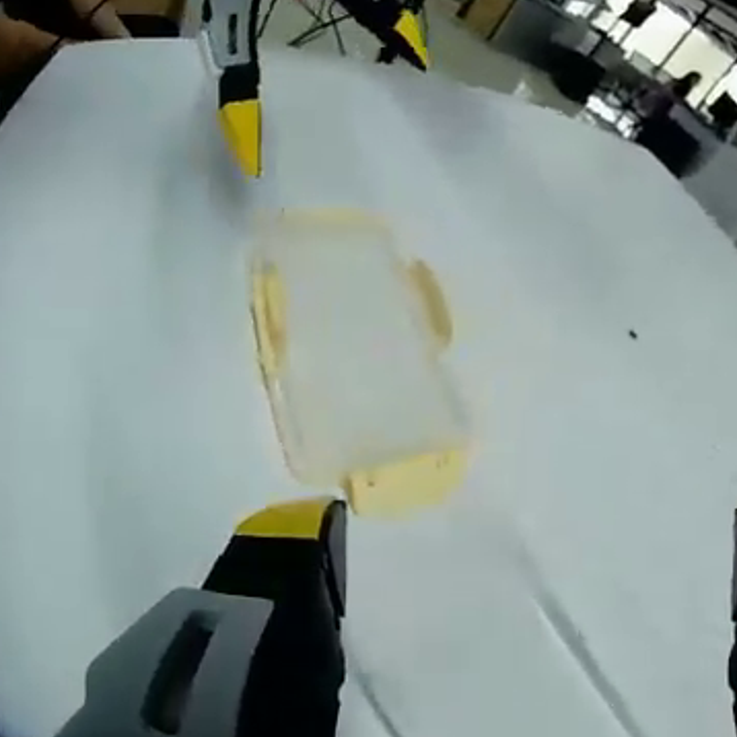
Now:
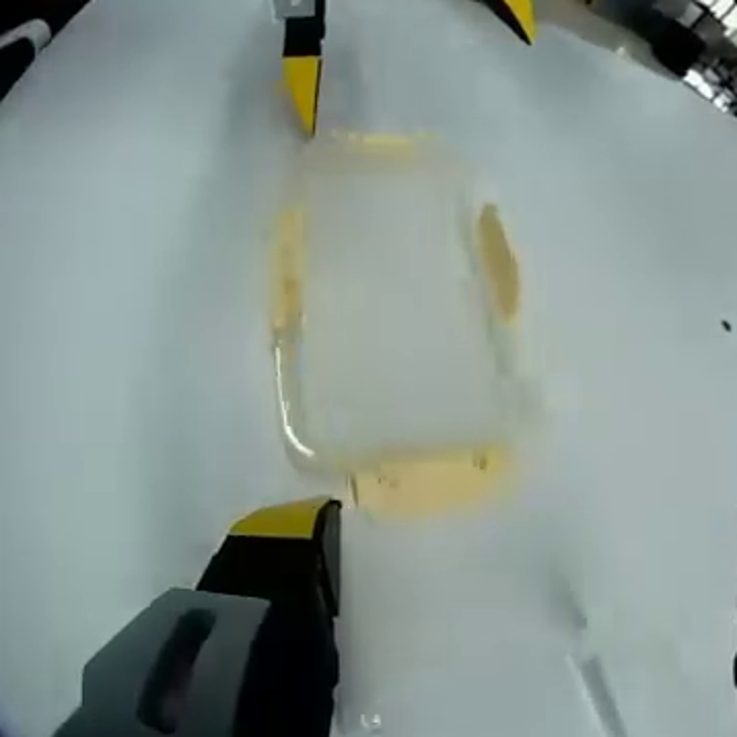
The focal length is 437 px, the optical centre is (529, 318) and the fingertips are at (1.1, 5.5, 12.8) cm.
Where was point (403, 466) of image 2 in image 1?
[380, 470]
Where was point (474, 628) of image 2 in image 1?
[457, 600]
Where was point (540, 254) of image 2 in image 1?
[464, 287]
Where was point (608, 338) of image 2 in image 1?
[533, 355]
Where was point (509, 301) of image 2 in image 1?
[445, 330]
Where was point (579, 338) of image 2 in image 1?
[508, 357]
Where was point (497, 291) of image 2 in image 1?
[435, 324]
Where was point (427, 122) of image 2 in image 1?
[355, 189]
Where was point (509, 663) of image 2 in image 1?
[492, 630]
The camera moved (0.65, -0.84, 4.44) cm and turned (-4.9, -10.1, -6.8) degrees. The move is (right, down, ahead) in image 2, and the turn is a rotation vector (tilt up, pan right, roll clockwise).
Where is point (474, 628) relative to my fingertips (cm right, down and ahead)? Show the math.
In image 1: (457, 600)
Lens distortion: too large to triangulate
Depth by eye ≈ 13.8 cm
Right of the camera ≈ -2.1 cm
Down from the camera ≈ 12.1 cm
From the fingertips = (right, down, depth) − fingertips = (-2.1, 12.1, 13.8) − (1.1, 5.5, 12.8) = (-3.2, 6.6, 1.0) cm
Between the fingers? no
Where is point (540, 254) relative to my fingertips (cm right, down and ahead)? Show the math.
In image 1: (464, 287)
Lens distortion: small
With the camera's turn undone = (464, 287) rotated by (4.9, 10.1, 6.8) degrees = (547, 247)
Shift in x = 547 − 540 = 7 px, too small to triangulate
Depth by eye ≈ 26.2 cm
Right of the camera = (x − centre x) × depth / focal length = (540 − 529) × 26.2 / 437 = 0.7 cm
Down from the camera = (y − centre y) × depth / focal length = (254 − 318) × 26.2 / 437 = -3.8 cm
From the fingertips = (right, down, depth) − fingertips = (0.7, -3.8, 26.2) − (1.1, 5.5, 12.8) = (-0.4, -9.3, 13.4) cm
Between the fingers? no
